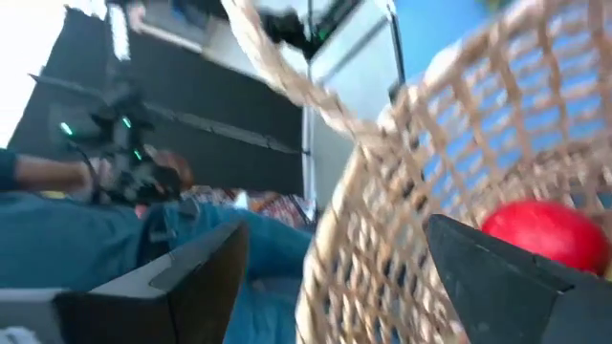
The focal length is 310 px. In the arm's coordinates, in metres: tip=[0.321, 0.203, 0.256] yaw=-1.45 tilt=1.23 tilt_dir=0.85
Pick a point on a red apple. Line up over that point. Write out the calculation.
Red apple: pixel (540, 234)
Going straight down, the gripper lands at: (600, 264)
Offset right in the image: about -0.019 m
Offset up in the image: about 0.020 m
Image right, in the arm's axes = (cos(yaw), sin(yaw)) = (cos(-1.45), sin(-1.45)) = (0.121, -0.993)
Image up, in the arm's axes = (-sin(yaw), cos(yaw)) = (0.993, 0.121)
Move = offset right * image right + offset up * image up = -0.019 * (0.121, -0.993) + 0.020 * (0.993, 0.121) = (0.018, 0.021) m
Target = tip + move = (0.321, 0.203) + (0.018, 0.021) = (0.339, 0.224) m
Distance to move = sqrt(0.018^2 + 0.021^2) = 0.028 m
Lined up already (within 0.02 m)? 0.028 >= 0.02, so no
